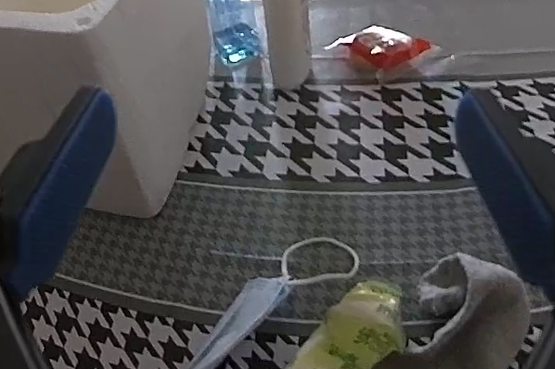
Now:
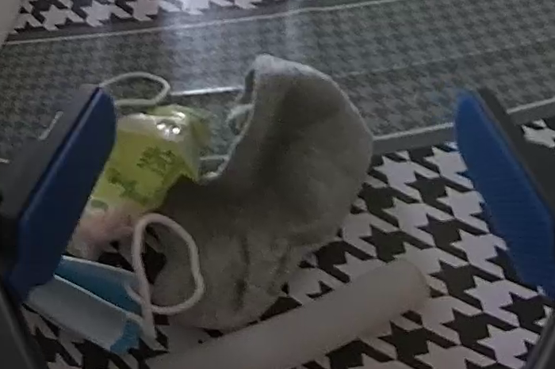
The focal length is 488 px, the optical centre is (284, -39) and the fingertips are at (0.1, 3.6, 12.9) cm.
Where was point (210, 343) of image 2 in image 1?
out of view
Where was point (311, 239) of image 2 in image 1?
out of view
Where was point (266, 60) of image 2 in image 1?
[472, 262]
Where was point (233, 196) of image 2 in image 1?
[422, 361]
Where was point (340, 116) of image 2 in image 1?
[518, 305]
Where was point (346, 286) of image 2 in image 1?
out of view
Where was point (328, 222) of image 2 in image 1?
out of view
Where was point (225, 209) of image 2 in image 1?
out of view
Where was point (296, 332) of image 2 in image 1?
out of view
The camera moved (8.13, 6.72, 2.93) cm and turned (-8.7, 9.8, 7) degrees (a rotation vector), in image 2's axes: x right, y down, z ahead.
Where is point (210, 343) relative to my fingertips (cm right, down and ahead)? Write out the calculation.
In image 1: out of view, so can't triangulate
Depth ≈ 13.5 cm
Right of the camera ≈ -2.7 cm
Down from the camera ≈ 13.9 cm
From the fingertips = (right, down, depth) − fingertips = (-2.7, 13.9, 13.5) − (0.1, 3.6, 12.9) = (-2.8, 10.3, 0.6) cm
Between the fingers? no
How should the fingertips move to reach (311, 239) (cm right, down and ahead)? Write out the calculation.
In image 1: out of view, so can't triangulate
Depth ≈ 17.3 cm
Right of the camera ≈ 1.1 cm
Down from the camera ≈ 11.2 cm
From the fingertips = (right, down, depth) − fingertips = (1.1, 11.2, 17.3) − (0.1, 3.6, 12.9) = (1.0, 7.6, 4.4) cm
Between the fingers? no
